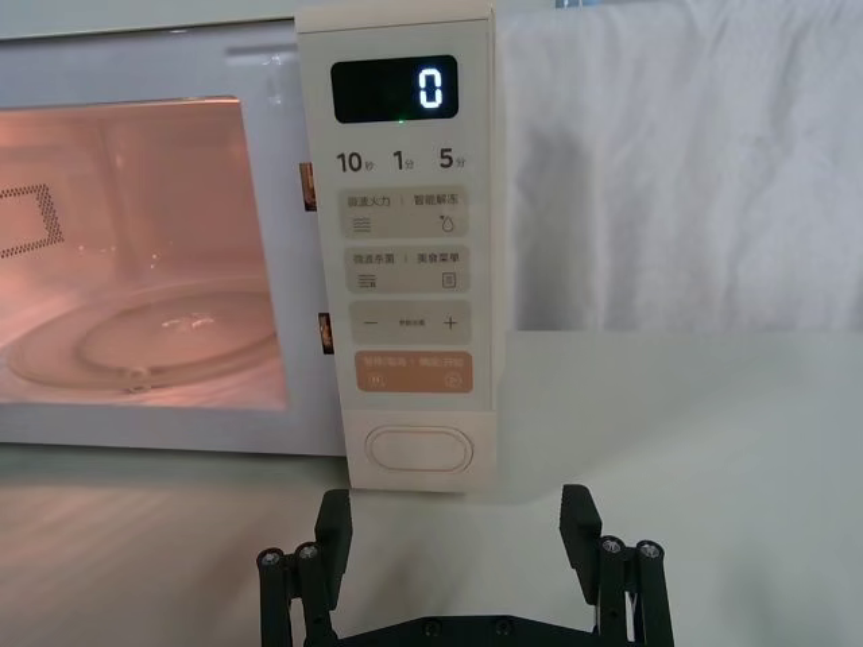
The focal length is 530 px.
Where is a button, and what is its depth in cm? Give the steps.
Position in the image: (421, 449)
Edges: (367, 449), (472, 449)
Apparent size = 472 - 367 = 105 px
Physical size: about 5.7 cm
Distance = focal length * physical size / apparent size = 530 * 5.7 / 105 = 28.8 cm
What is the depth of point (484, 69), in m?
0.212
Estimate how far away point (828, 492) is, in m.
0.302
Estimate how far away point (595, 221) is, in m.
0.578
